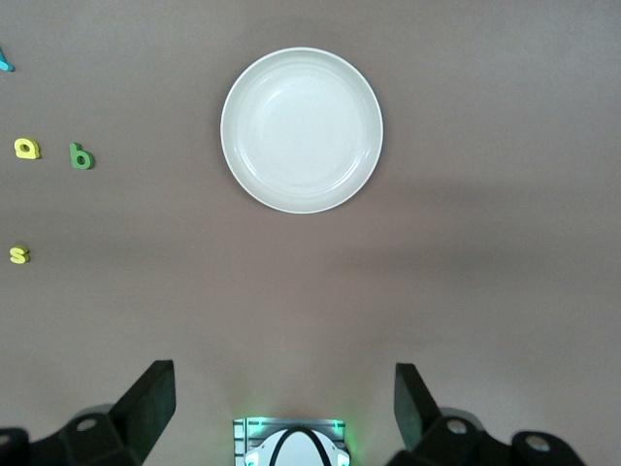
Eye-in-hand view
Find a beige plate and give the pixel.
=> (302,130)
